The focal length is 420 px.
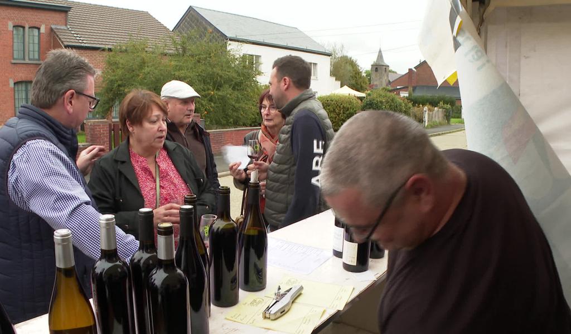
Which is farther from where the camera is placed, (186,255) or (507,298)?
(186,255)

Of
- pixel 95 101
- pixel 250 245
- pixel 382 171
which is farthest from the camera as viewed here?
pixel 95 101

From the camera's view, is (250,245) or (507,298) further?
(250,245)

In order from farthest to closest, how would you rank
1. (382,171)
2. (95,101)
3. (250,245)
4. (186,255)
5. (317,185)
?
1. (317,185)
2. (95,101)
3. (250,245)
4. (186,255)
5. (382,171)

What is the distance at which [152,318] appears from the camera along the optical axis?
129cm

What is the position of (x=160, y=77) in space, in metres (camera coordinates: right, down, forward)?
(-4.53, -3.27, 15.16)

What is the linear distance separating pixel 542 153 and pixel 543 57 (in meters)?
0.78

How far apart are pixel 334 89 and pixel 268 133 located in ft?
110

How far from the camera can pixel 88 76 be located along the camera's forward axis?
2262 millimetres

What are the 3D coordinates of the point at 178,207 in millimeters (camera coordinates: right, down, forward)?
(-529, 199, 2059)

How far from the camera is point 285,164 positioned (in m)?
3.28

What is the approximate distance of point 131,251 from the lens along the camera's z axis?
69.4 inches

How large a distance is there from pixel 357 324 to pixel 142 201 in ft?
6.43

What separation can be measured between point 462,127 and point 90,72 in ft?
109

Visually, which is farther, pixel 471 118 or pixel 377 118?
pixel 471 118

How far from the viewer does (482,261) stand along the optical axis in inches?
46.5

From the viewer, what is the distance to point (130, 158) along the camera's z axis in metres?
2.78

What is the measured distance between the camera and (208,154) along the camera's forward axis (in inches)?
162

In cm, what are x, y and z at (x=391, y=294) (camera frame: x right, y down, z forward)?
(32, 39, 126)

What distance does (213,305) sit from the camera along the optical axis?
1785mm

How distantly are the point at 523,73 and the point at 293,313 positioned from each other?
2007mm

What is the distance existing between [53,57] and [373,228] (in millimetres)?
1905

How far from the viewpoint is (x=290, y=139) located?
3.22 meters
